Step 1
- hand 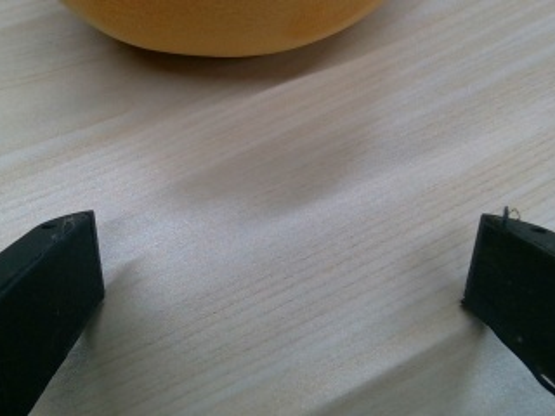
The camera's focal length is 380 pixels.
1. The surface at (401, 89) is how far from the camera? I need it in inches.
~5.3 inches
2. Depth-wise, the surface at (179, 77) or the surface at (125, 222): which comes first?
the surface at (125, 222)
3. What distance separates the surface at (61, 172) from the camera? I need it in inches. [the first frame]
~4.4 inches
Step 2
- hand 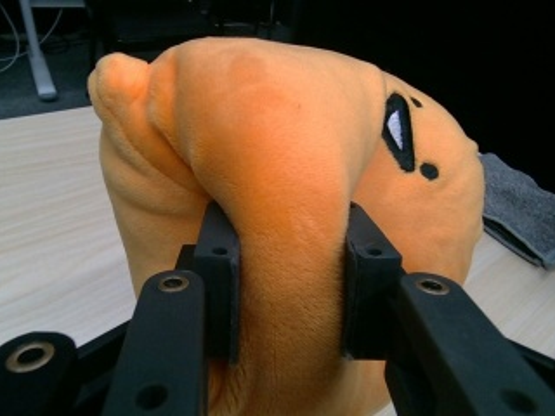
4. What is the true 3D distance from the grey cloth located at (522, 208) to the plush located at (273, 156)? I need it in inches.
~18.4 inches
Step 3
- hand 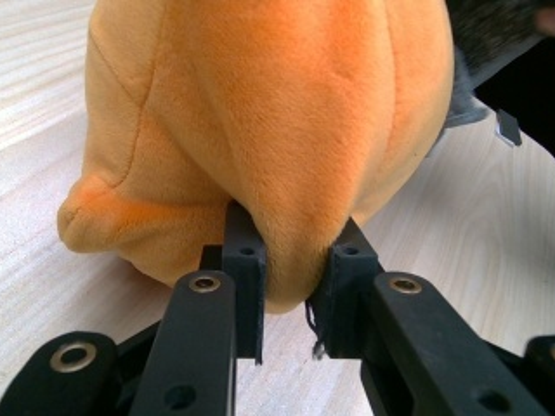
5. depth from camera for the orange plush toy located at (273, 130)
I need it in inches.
~2.9 inches
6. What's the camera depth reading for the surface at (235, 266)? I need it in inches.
~3.0 inches
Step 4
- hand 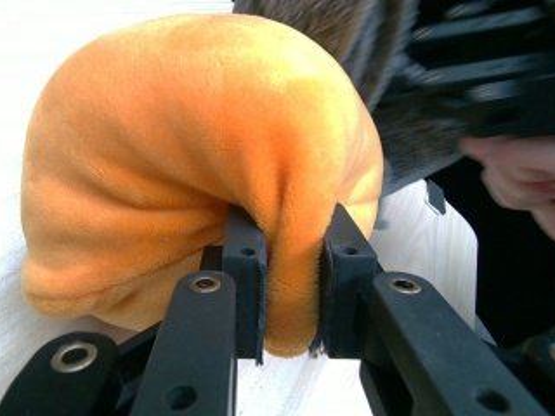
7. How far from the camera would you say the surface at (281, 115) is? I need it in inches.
~3.0 inches
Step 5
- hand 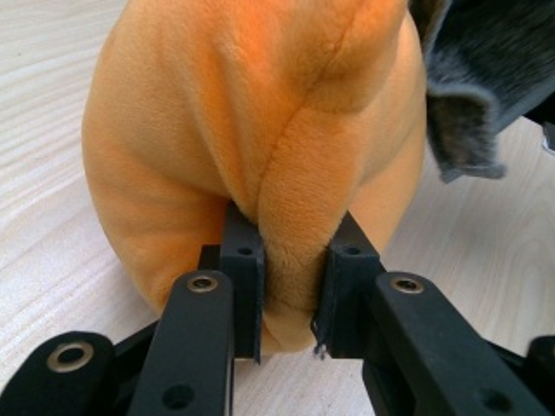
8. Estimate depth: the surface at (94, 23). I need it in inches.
~10.8 inches
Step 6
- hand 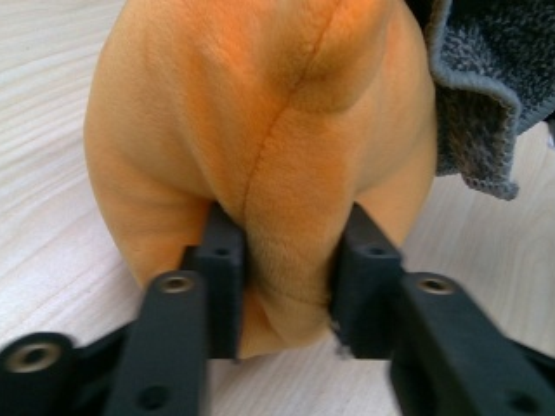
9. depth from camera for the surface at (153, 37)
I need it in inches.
~2.7 inches
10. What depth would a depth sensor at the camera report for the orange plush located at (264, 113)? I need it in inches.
~2.7 inches
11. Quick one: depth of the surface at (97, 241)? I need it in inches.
~6.1 inches
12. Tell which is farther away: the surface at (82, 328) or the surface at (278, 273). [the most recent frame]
the surface at (82, 328)
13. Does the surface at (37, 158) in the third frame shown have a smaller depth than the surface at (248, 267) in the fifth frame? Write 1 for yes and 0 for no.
0
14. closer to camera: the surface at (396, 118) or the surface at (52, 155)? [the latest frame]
the surface at (396, 118)
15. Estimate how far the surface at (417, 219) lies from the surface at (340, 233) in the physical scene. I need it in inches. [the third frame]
~6.4 inches
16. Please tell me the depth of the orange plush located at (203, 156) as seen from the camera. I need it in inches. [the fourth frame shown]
~3.2 inches
